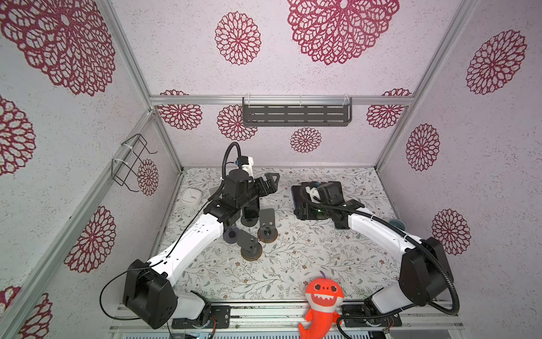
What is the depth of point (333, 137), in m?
1.14
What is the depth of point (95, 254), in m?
0.68
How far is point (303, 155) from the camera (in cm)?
123.5
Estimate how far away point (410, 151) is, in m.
1.02
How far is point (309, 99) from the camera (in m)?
0.94
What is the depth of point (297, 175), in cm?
120.9
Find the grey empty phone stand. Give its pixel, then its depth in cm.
(230, 237), 95.6 cm
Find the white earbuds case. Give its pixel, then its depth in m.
(191, 195), 1.067 m
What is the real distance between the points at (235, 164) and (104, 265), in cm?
57.1
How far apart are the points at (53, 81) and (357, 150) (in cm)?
124.9
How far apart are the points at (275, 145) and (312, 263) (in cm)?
64.4
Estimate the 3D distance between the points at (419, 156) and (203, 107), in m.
1.03
